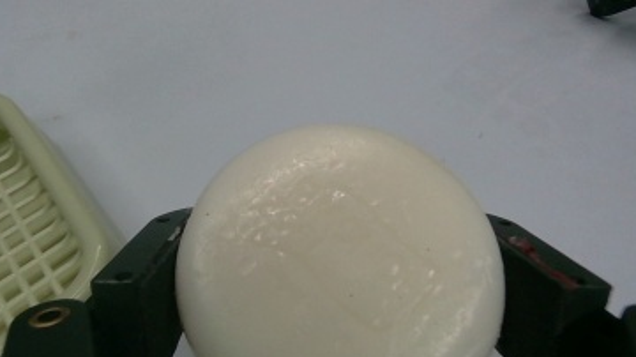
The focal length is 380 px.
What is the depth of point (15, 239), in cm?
14.7
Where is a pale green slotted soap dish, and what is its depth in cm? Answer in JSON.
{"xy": [15, 243], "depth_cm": 14.7}
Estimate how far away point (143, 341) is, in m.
0.067
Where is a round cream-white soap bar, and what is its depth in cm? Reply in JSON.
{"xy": [340, 273], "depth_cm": 6.8}
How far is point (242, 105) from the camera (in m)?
0.198
